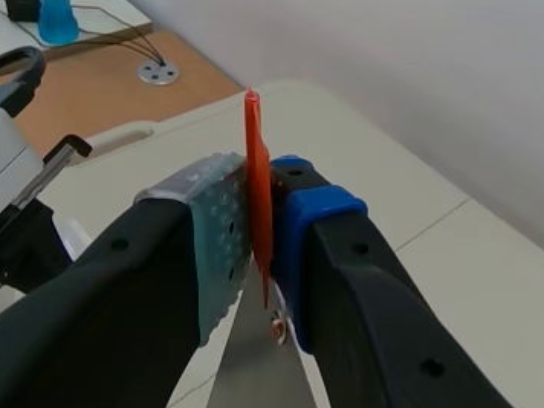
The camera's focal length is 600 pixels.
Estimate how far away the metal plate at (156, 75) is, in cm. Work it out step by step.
Actual size ~ 7.5 cm
Opposite edges: (138, 69), (179, 76)
Apparent size = sqrt((179 - 138)**2 + (76 - 69)**2) = 42 px
Depth = focal length * actual size / apparent size = 600 * 7.5 / 42 = 107.1 cm
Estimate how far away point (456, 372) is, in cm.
6.5
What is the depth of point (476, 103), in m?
0.727
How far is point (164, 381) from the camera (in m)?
0.095
